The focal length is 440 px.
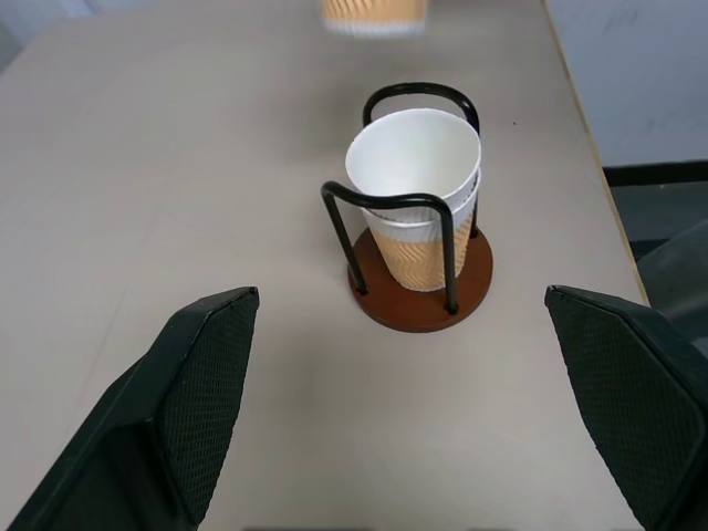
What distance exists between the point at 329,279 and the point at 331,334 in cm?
4.5

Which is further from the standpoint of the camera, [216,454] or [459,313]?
[459,313]

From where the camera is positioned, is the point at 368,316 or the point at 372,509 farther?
the point at 368,316

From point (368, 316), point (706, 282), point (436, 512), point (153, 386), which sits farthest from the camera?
point (706, 282)

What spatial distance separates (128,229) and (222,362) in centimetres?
37.7

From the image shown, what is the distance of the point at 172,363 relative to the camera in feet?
0.218

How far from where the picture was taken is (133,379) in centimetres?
6.5

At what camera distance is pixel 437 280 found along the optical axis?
280 millimetres

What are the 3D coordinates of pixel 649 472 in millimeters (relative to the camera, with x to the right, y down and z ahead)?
(46, 32, 67)

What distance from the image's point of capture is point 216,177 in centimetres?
41.8

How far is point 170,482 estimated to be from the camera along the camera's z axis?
63 millimetres

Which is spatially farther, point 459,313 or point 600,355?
point 459,313

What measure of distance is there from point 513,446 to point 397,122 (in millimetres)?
196

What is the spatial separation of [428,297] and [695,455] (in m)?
0.233

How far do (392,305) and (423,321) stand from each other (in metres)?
0.024

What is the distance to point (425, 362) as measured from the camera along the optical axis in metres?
0.283

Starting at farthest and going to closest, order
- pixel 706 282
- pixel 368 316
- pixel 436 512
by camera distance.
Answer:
pixel 706 282, pixel 368 316, pixel 436 512

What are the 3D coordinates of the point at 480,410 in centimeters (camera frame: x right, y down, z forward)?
(7.6, 8.7, 26.1)

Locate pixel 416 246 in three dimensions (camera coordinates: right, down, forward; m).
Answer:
(0.035, -0.012, 0.242)

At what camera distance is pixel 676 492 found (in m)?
0.062

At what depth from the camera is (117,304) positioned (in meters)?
0.359

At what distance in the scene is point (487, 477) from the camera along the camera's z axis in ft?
0.795

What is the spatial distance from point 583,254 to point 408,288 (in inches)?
4.92
